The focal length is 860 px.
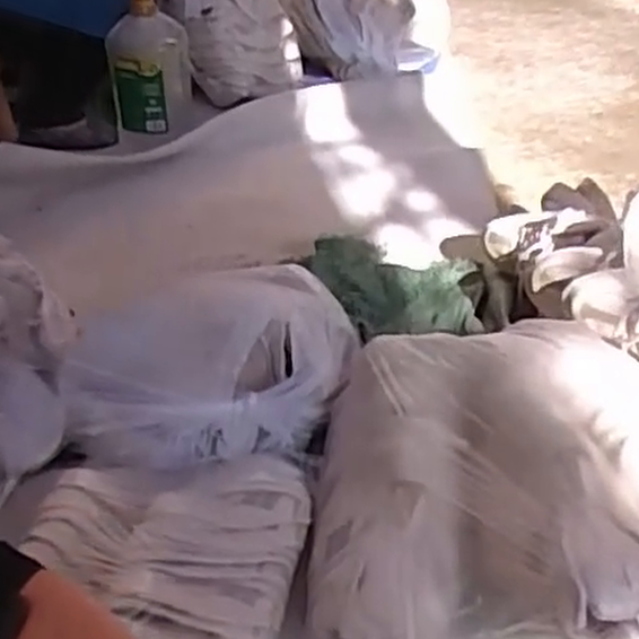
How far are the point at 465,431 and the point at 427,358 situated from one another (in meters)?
0.093

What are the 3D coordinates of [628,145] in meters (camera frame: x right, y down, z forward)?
(0.653, -0.373, 1.870)

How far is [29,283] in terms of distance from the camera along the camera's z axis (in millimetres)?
1032

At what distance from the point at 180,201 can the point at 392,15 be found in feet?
2.433

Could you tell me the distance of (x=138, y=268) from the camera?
5.276 feet

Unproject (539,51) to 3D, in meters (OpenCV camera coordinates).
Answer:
(0.588, -0.720, 2.311)

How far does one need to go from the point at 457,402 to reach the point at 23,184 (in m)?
1.059

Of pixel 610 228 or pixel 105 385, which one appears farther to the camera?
pixel 610 228

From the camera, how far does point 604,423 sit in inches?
37.41

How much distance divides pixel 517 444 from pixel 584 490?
0.074 meters

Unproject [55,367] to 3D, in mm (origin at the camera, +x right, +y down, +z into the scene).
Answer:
(-307, 56, 997)

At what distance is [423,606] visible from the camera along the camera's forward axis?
0.890 m

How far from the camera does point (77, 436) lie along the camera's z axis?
1.015m

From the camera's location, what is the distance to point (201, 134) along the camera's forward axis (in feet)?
5.852

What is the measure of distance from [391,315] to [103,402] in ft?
1.640

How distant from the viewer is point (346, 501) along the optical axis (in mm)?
938

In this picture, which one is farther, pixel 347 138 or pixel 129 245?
pixel 347 138

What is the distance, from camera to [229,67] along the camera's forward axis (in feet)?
6.113

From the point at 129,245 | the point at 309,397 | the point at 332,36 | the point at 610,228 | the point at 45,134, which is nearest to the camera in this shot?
the point at 309,397

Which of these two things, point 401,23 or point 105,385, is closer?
point 105,385

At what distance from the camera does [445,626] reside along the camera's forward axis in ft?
2.918

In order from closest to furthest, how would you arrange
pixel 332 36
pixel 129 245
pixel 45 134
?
pixel 129 245, pixel 45 134, pixel 332 36

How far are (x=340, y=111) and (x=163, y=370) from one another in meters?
1.073
